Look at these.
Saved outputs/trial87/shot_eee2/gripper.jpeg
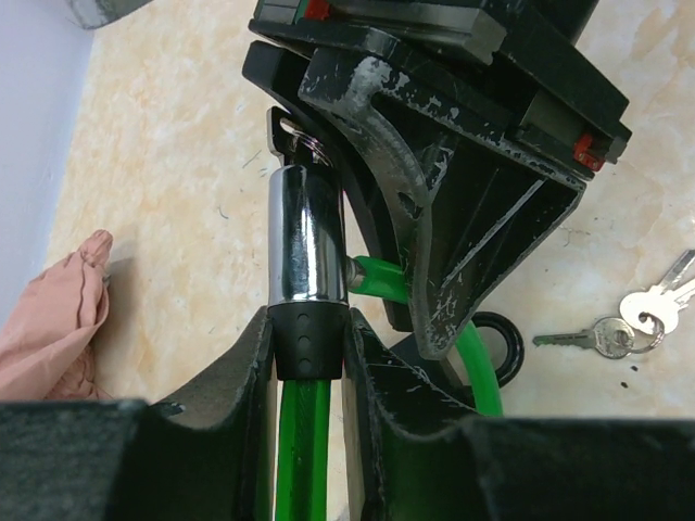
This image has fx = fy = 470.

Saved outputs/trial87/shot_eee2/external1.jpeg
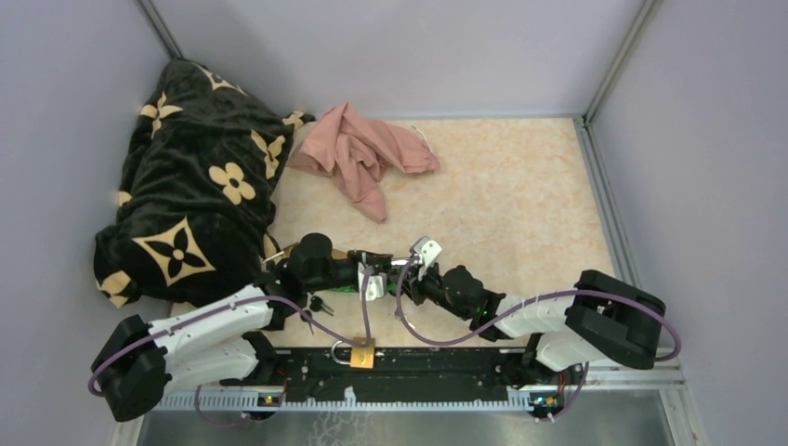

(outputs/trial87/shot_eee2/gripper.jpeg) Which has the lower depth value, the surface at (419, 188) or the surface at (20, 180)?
Of the two, the surface at (419, 188) and the surface at (20, 180), the one nearest the camera is the surface at (419, 188).
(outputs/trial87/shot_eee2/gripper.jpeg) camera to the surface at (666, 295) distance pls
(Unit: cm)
Measured from the camera, the surface at (666, 295) is 22.3cm away.
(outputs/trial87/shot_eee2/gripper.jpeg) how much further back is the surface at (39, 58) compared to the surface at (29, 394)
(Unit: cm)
Seen from the camera, the surface at (39, 58) lies further off than the surface at (29, 394) by about 27.1cm.
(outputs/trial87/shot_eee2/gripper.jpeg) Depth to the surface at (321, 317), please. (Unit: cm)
The range from the camera to the surface at (321, 317) is 11.8cm.
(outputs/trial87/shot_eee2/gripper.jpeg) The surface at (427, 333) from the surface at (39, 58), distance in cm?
The surface at (427, 333) and the surface at (39, 58) are 74.5cm apart.
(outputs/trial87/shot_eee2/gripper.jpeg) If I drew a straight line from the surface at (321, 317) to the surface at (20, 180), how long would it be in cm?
The Euclidean distance from the surface at (321, 317) to the surface at (20, 180) measures 66.4cm.
